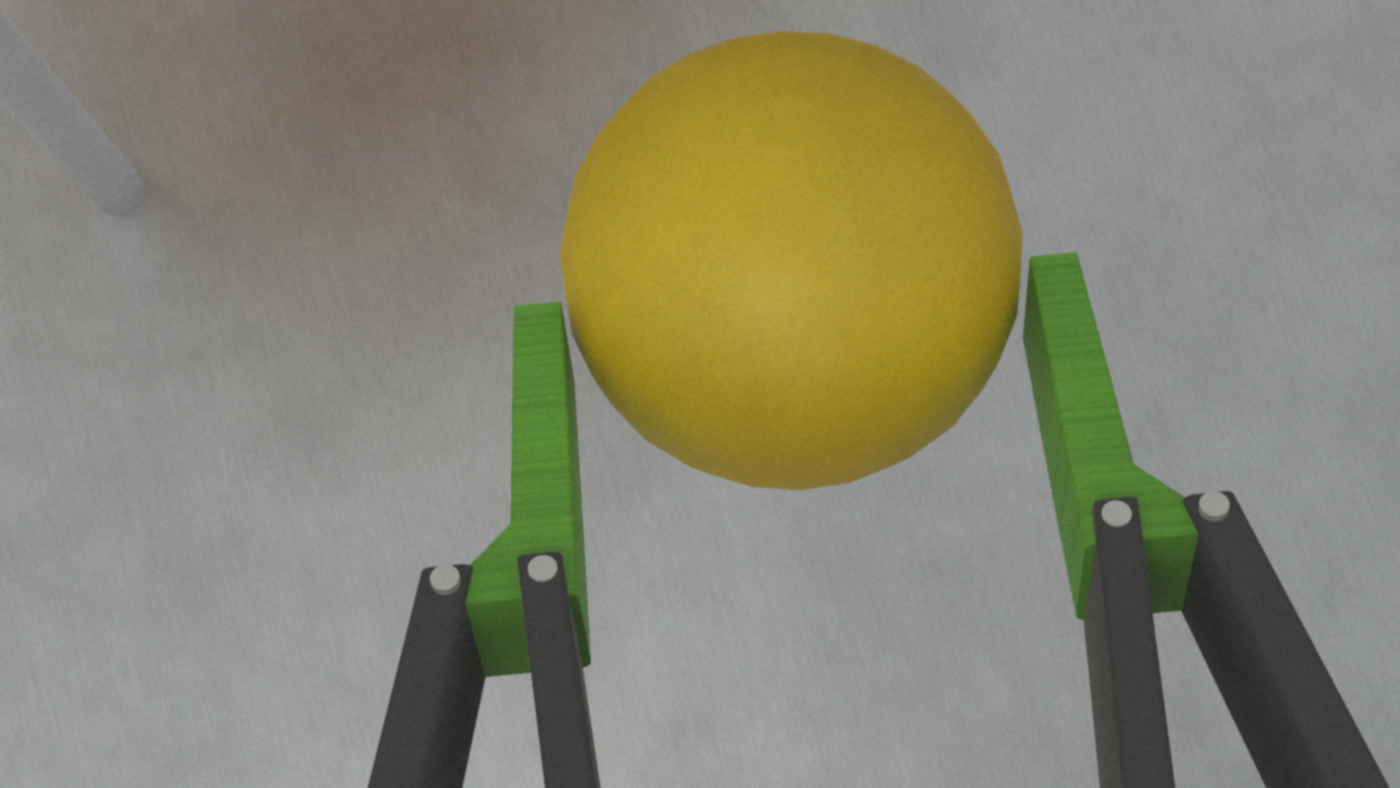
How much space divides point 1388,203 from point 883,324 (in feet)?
3.308

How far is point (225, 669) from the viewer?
51.19 inches

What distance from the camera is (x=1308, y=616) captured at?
1.291 metres

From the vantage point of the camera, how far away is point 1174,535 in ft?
1.256

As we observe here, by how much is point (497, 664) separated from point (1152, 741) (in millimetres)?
105

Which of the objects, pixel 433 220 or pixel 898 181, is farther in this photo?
pixel 433 220

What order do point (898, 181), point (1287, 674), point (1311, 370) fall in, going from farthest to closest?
point (1311, 370) > point (898, 181) > point (1287, 674)

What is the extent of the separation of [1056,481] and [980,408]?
915 millimetres

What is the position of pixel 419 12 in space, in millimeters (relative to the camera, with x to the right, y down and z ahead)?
(-154, -210, 1374)

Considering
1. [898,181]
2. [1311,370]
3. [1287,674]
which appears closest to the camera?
[1287,674]

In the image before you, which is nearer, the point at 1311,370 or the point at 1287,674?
the point at 1287,674

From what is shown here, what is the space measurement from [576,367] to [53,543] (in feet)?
0.953

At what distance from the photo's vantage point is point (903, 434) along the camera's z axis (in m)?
0.407

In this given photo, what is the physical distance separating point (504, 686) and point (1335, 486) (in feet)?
1.461

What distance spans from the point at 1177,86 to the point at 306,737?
0.579 m

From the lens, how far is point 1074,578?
0.398 meters

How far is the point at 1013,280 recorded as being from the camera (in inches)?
16.20

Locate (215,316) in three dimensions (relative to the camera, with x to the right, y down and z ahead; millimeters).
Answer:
(-260, -42, 1341)

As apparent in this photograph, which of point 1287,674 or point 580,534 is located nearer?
point 1287,674

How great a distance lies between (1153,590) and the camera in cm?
39.6

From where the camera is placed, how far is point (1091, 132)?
4.426ft

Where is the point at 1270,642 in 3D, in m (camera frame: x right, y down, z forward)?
(0.084, 0.037, 0.369)

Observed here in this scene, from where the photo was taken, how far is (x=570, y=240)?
41.3 cm
